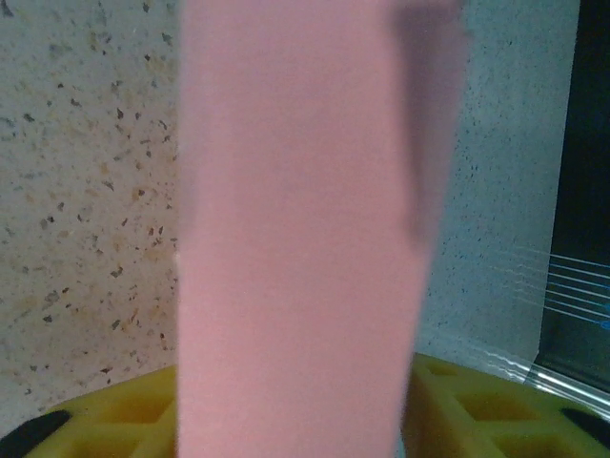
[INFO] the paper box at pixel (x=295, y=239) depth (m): 0.052
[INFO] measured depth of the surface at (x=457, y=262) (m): 0.307
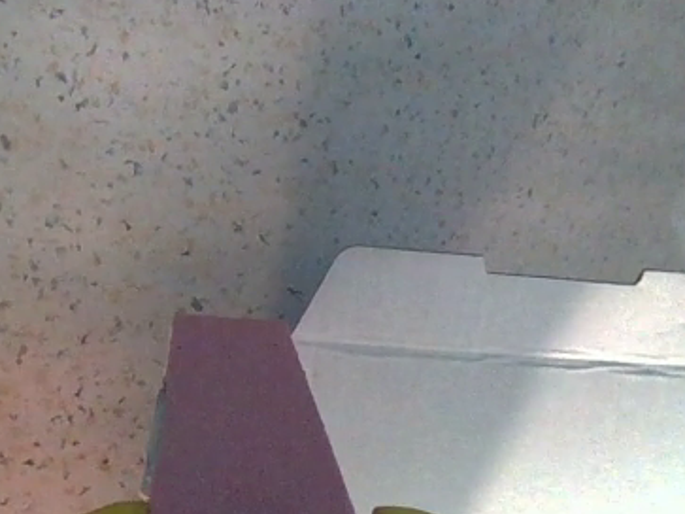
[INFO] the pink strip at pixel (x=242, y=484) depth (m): 0.091
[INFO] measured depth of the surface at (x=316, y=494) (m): 0.091
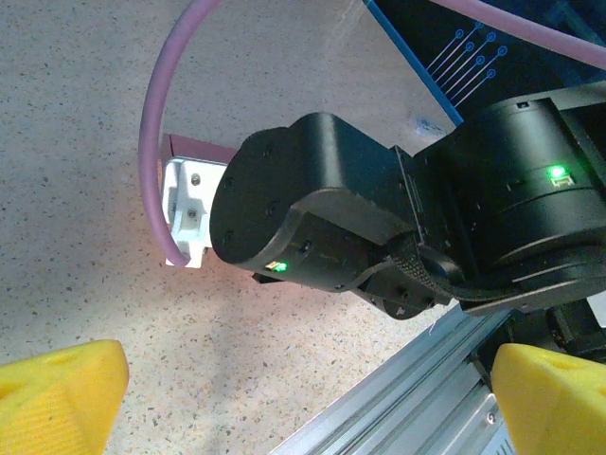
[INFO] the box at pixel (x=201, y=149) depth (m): 0.390
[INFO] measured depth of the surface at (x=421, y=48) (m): 0.829
